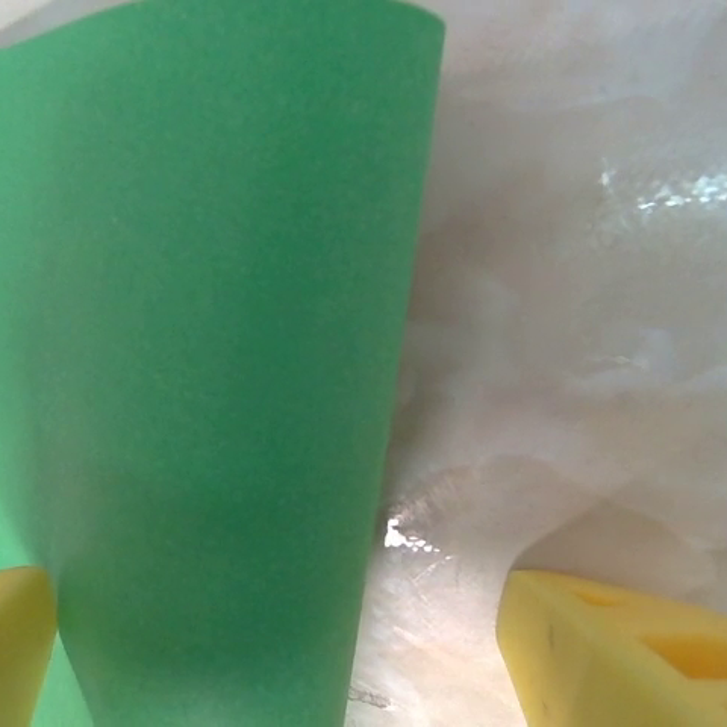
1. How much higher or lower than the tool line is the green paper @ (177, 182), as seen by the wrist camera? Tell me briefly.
62 mm up in the tool frame.
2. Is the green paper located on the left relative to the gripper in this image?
Yes.
